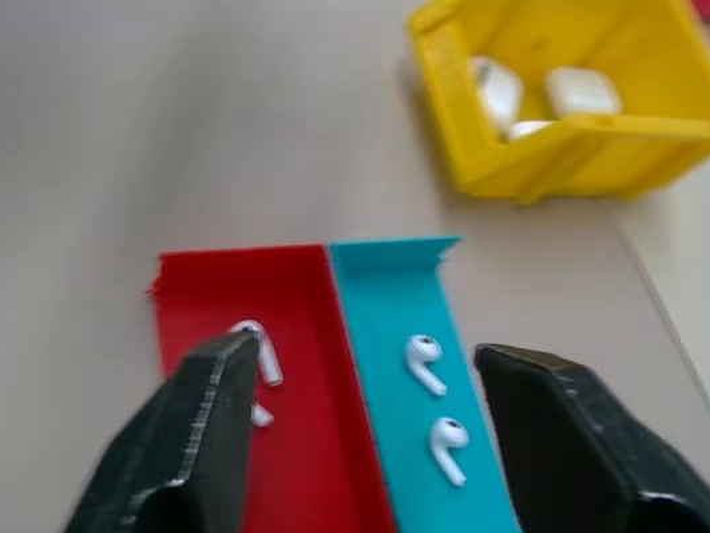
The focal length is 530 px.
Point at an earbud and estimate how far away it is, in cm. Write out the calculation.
Position in the image: (423, 348)
Endpoints: (421, 335), (427, 387)
Span in pixels = √((427 - 421)² + (387 - 335)²) = 52 px
True span ≈ 2.4 cm
Depth = focal length × true span / span in pixels = 530 × 2.4 / 52 = 24.5 cm
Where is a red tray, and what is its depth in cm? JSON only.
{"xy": [316, 492], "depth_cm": 20.9}
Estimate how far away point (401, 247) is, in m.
0.24
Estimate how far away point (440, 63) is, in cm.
29.0
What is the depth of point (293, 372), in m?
0.23
